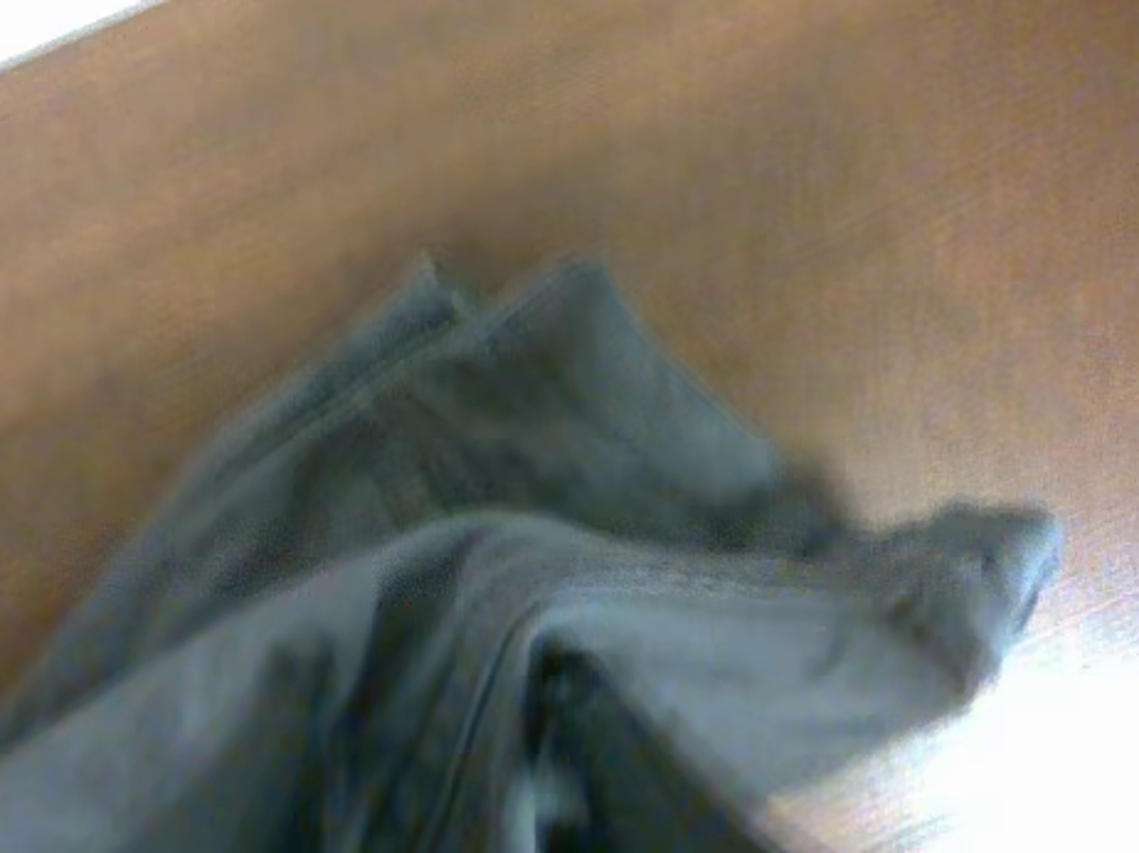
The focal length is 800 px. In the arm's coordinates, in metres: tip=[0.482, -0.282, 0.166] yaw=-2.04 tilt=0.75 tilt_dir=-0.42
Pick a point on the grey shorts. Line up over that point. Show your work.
Grey shorts: pixel (501, 509)
Going straight down, the gripper lands at: (468, 666)
Gap right in the picture ≈ 0.010 m
Gap up in the picture ≈ 0.049 m
Picture right, in the arm's axes = (cos(yaw), sin(yaw)) = (cos(-2.04), sin(-2.04)) = (-0.452, -0.892)
Picture up, in the arm's axes = (-sin(yaw), cos(yaw)) = (0.892, -0.452)
Move = gap right × picture right + gap up × picture up = 0.010 × (-0.452, -0.892) + 0.049 × (0.892, -0.452) = (0.039, -0.031) m
New position = tip + move = (0.482, -0.282) + (0.039, -0.031) = (0.521, -0.313) m
Distance to move = √(0.039² + (-0.031)²) = 0.050 m
Lined up to begin with (within 0.02 m)? 0.050 ≥ 0.02, so no
